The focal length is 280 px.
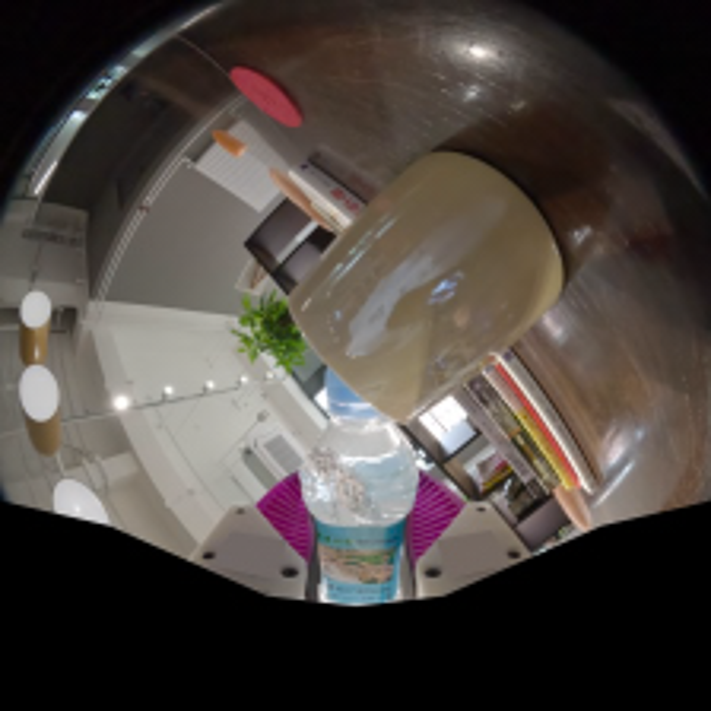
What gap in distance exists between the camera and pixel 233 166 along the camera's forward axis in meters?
2.443

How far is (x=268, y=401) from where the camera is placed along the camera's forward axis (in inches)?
242.30

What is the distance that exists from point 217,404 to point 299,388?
7.514 feet

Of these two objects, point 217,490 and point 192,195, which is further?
point 217,490

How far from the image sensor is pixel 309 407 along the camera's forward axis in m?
6.210

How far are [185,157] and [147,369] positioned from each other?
304.9 cm

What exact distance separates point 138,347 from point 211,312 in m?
1.622

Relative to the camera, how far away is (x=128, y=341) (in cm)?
319.1

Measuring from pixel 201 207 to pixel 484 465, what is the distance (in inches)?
152.16

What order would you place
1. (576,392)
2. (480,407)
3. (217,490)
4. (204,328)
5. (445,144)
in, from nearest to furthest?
1. (445,144)
2. (576,392)
3. (480,407)
4. (217,490)
5. (204,328)

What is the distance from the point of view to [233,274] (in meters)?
4.251

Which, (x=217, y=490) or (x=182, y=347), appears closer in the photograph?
(x=217, y=490)

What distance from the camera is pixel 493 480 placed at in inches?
51.38

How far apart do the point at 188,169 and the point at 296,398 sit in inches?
199.34

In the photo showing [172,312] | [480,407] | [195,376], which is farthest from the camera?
[195,376]

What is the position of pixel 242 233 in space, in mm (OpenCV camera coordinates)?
(-1689, -1804, 3607)

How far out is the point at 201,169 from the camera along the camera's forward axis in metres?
2.172

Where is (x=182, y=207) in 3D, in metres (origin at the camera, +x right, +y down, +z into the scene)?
(-2.083, -1.756, 2.473)

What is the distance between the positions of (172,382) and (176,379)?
13.1cm

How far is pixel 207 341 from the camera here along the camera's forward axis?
5255mm

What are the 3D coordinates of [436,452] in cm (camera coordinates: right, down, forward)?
(44.8, 54.7, 144.7)

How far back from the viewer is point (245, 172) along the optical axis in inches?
104.47

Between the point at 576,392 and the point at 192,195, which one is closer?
the point at 576,392
